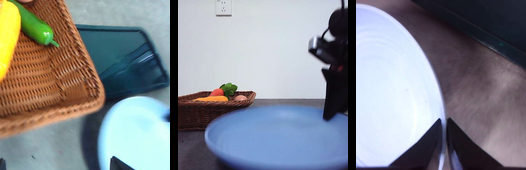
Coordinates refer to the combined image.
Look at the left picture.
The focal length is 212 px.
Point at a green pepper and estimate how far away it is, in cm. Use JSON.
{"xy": [34, 25], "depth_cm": 33.2}
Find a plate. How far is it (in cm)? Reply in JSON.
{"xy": [144, 140], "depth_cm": 39.9}
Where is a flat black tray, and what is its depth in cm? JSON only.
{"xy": [120, 56], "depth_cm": 46.2}
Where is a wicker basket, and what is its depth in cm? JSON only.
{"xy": [32, 117], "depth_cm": 24.7}
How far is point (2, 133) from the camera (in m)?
0.228
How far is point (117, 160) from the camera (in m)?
0.113
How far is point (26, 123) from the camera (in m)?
0.243
